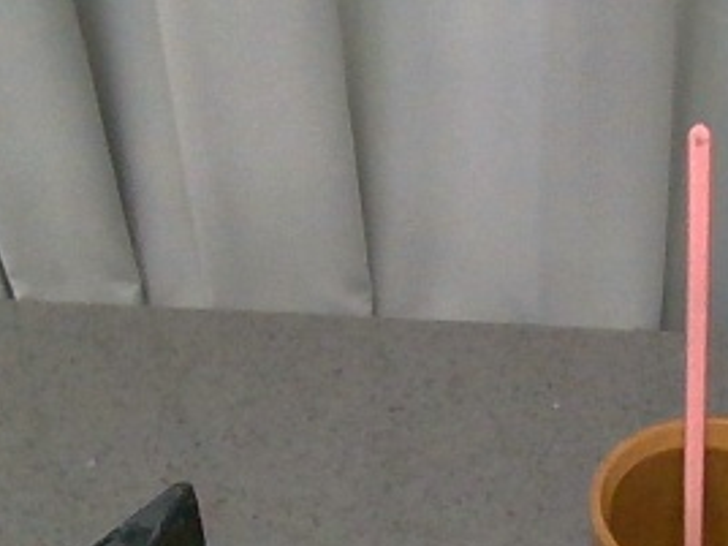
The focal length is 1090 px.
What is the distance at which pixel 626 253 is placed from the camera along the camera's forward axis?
602mm

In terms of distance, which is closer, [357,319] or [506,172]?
[506,172]

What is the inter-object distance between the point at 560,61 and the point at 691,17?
0.255 feet

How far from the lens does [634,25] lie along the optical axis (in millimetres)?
535

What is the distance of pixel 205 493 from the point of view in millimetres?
536

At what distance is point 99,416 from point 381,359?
151mm

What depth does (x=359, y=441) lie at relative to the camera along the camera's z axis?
1.827 feet

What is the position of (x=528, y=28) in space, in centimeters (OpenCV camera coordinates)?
(8.4, -12.5, 54.6)

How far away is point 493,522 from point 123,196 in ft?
1.026

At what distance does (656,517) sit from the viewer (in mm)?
348

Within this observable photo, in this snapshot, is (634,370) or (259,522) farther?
(634,370)

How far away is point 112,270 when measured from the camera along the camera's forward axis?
2.246 feet

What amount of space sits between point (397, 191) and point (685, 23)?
190 millimetres

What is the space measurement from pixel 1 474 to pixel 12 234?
16.6 cm

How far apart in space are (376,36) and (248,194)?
0.114 meters

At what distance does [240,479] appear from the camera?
0.543 metres

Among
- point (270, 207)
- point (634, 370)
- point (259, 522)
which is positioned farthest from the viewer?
point (270, 207)

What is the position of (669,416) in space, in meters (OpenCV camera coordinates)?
(0.160, 0.076, 0.550)

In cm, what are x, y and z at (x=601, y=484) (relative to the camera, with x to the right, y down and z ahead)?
(7.3, 6.5, 32.5)

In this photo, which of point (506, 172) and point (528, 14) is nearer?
point (528, 14)

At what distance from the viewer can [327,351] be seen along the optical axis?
0.628 metres

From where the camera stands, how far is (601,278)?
2.003 feet

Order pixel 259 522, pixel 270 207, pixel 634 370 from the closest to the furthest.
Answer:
1. pixel 259 522
2. pixel 634 370
3. pixel 270 207
